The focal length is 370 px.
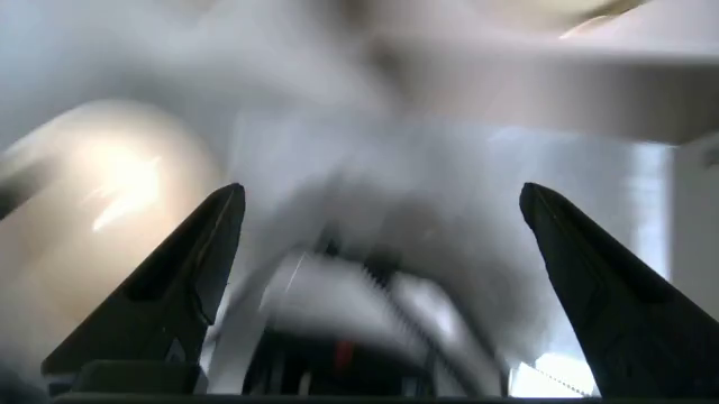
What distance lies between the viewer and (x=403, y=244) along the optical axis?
0.763 meters

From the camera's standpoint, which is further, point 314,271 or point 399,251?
point 399,251

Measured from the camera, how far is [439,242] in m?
0.739

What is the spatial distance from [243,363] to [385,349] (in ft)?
0.881

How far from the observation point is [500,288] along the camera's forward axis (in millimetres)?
701

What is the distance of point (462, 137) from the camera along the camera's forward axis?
733 millimetres

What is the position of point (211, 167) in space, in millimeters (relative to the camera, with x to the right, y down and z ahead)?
(-329, -75, 830)

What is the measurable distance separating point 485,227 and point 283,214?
1.449 ft

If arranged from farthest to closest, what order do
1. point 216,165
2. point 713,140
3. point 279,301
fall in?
point 216,165 → point 279,301 → point 713,140

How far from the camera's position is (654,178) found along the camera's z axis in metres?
0.632

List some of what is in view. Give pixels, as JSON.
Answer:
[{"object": "large bowl", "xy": [91, 213]}]

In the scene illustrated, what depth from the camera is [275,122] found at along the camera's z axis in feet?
2.804

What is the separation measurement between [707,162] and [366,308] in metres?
0.469

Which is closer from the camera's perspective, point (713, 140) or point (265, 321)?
point (713, 140)

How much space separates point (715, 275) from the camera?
43.2 cm

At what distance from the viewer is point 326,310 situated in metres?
0.553

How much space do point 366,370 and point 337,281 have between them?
0.140 meters

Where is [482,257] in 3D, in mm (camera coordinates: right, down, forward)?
(244, 110, 713)
